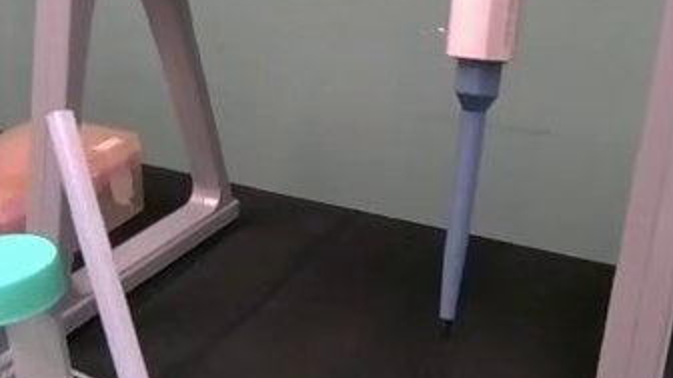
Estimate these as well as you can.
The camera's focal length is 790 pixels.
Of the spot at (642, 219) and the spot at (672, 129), the spot at (642, 219) is lower.
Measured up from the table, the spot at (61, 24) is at 6.2 inches.
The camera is 9.9 inches above the table.
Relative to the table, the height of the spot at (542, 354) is 0.0 inches.
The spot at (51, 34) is 6.0 inches above the table.
